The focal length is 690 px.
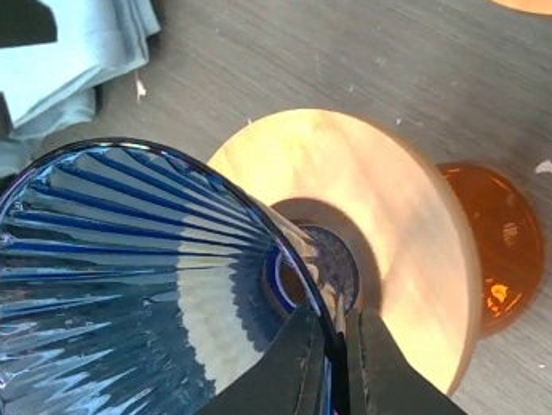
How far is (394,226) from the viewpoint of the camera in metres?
0.213

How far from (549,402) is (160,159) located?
257mm

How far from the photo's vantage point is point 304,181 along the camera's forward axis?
9.16 inches

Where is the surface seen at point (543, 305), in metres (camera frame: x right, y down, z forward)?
(0.130, 0.047, 0.323)

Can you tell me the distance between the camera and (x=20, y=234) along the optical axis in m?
0.159

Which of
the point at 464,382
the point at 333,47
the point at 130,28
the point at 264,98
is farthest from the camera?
the point at 130,28

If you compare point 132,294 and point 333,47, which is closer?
point 132,294

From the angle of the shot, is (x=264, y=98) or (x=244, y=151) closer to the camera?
(x=244, y=151)

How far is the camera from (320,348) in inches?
4.46

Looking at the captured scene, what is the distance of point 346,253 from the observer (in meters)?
0.216

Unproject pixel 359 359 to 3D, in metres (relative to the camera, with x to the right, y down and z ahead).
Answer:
(0.013, 0.024, 0.107)

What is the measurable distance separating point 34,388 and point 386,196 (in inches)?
4.42

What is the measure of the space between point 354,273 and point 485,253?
116mm

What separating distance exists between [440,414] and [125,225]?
10.5cm

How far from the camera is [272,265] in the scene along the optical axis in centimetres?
19.4

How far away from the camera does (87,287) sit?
0.173m

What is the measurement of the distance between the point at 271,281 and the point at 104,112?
0.343 meters

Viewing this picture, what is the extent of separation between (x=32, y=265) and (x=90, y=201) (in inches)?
0.79

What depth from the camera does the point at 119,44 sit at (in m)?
0.440

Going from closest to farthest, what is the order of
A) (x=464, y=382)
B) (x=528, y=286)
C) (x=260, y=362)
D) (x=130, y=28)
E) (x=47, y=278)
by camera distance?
1. (x=260, y=362)
2. (x=47, y=278)
3. (x=528, y=286)
4. (x=464, y=382)
5. (x=130, y=28)

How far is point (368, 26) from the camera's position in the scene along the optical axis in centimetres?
37.3

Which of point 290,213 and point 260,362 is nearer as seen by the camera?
point 260,362

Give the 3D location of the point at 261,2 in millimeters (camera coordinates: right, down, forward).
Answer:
(-7, -120, 416)
